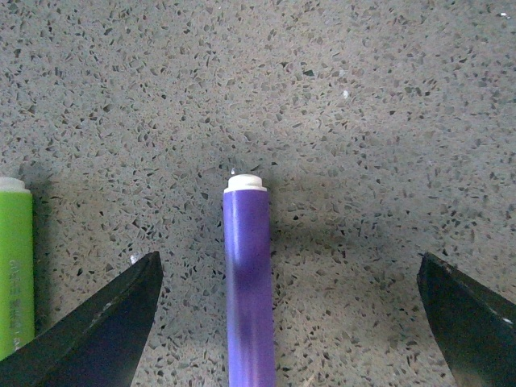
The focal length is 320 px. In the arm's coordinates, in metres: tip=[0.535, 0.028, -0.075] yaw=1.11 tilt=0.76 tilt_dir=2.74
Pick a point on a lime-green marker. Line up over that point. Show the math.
Lime-green marker: at (17, 277)
Spot straight below the gripper: (284, 267)
Gap right in the picture ≈ -0.092 m
Gap up in the picture ≈ -0.006 m
Picture right, in the arm's axes = (cos(yaw), sin(yaw)) = (cos(1.11), sin(1.11)) = (0.445, 0.896)
Picture up, in the arm's axes = (-sin(yaw), cos(yaw)) = (-0.896, 0.445)
Move = gap right * picture right + gap up * picture up = -0.092 * (0.445, 0.896) + (-0.006) * (-0.896, 0.445) = (-0.036, -0.085) m
New position = tip + move = (0.535, 0.028) + (-0.036, -0.085) = (0.499, -0.057) m
Length of the move = sqrt((-0.036)^2 + (-0.085)^2) = 0.092 m
Lined up before the move (within 0.02 m)? 0.092 >= 0.02, so no
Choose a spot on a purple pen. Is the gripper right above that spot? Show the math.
Purple pen: at (246, 199)
Spot straight below the gripper: (284, 267)
Gap right in the picture ≈ -0.013 m
Gap up in the picture ≈ 0.020 m
Picture right, in the arm's axes = (cos(yaw), sin(yaw)) = (cos(1.11), sin(1.11)) = (0.445, 0.896)
Picture up, in the arm's axes = (-sin(yaw), cos(yaw)) = (-0.896, 0.445)
Move = gap right * picture right + gap up * picture up = -0.013 * (0.445, 0.896) + 0.020 * (-0.896, 0.445) = (-0.024, -0.003) m
New position = tip + move = (0.535, 0.028) + (-0.024, -0.003) = (0.511, 0.025) m
Length of the move = sqrt((-0.024)^2 + (-0.003)^2) = 0.024 m
Lined up (within 0.02 m)? 0.024 >= 0.02, so no
